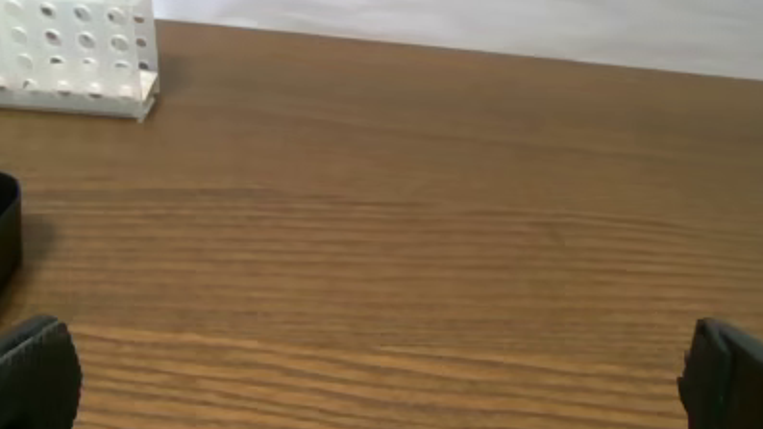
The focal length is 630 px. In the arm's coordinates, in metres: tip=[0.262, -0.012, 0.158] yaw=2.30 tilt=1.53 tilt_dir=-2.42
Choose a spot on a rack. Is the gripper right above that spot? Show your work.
Rack: at (8, 39)
Spot straight below the gripper: below the image
Offset right in the image: about -0.249 m
Offset up in the image: about 0.338 m
Image right, in the arm's axes = (cos(yaw), sin(yaw)) = (cos(2.30), sin(2.30)) = (-0.666, 0.746)
Image up, in the arm's axes = (-sin(yaw), cos(yaw)) = (-0.746, -0.666)
Move = offset right * image right + offset up * image up = -0.249 * (-0.666, 0.746) + 0.338 * (-0.746, -0.666) = (-0.086, -0.411) m
Target = tip + move = (0.262, -0.012) + (-0.086, -0.411) = (0.176, -0.423) m
Distance to move = sqrt((-0.086)^2 + (-0.411)^2) = 0.420 m
Lined up (within 0.02 m)? 0.420 >= 0.02, so no
